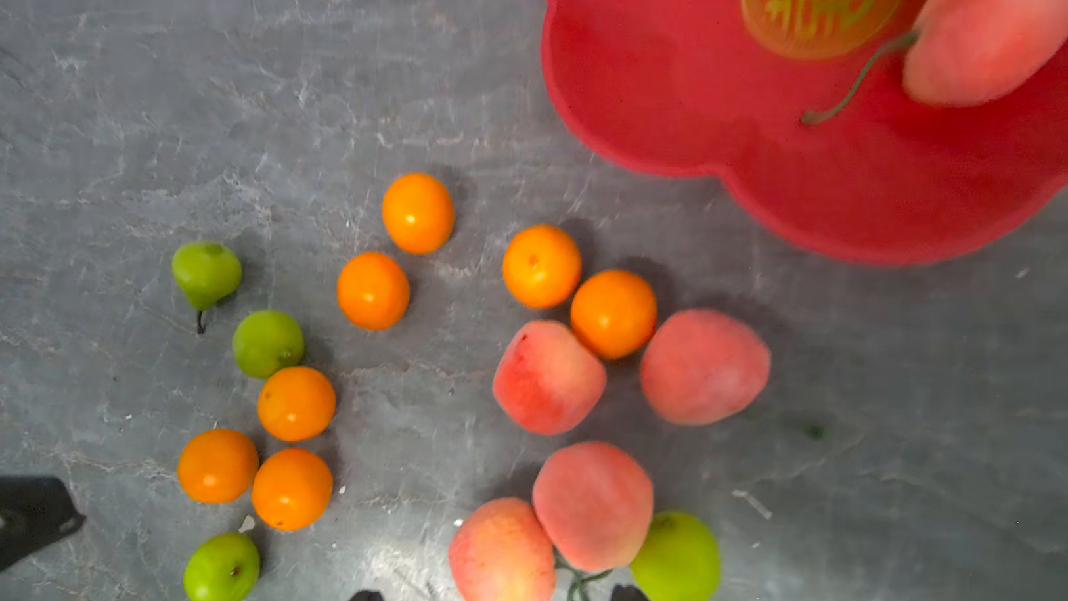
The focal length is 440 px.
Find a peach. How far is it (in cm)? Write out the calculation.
Position in the image: (498, 551)
Endpoints: (458, 588), (547, 537)
Size in the image = √((547 − 458)² + (588 − 537)²) = 103 px
Actual size ≈ 3.7 cm
Distance from the camera = focal length × actual size / size in the image = 440 × 3.7 / 103 = 15.8 cm
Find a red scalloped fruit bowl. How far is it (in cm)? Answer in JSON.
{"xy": [682, 77], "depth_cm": 19.5}
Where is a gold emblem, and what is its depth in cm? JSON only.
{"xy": [814, 12], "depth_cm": 18.5}
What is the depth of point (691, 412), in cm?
15.5
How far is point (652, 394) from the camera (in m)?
0.166
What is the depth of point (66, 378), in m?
0.264
